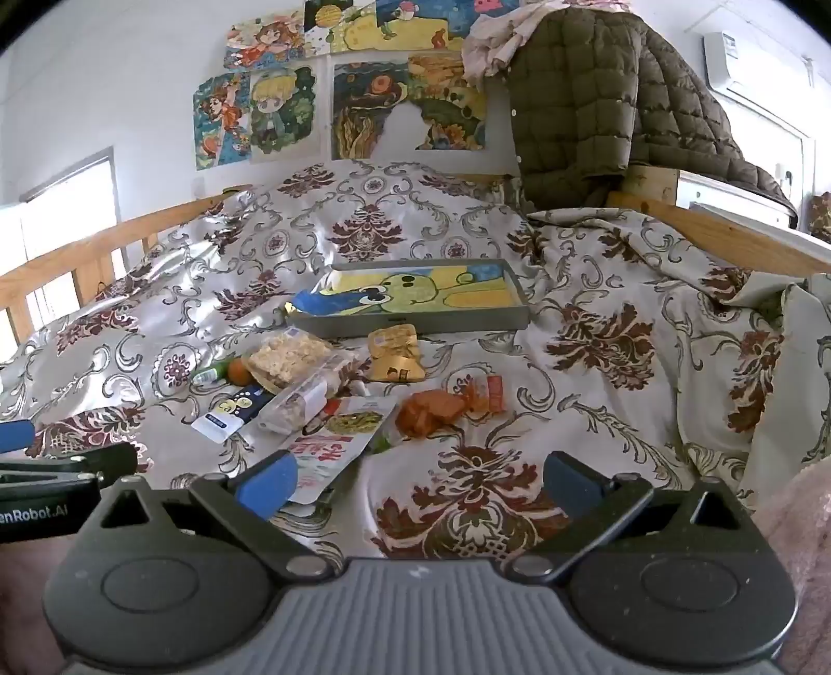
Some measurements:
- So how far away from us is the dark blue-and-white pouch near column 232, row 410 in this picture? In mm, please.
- Around 362 mm
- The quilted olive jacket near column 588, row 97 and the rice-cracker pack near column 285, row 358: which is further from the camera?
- The quilted olive jacket
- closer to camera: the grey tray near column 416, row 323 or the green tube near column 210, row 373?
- The green tube
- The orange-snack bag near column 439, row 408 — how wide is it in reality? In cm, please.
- Around 4.2 cm
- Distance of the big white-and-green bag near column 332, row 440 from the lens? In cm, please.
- Around 32.6 cm
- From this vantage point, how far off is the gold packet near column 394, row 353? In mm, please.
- Around 467 mm
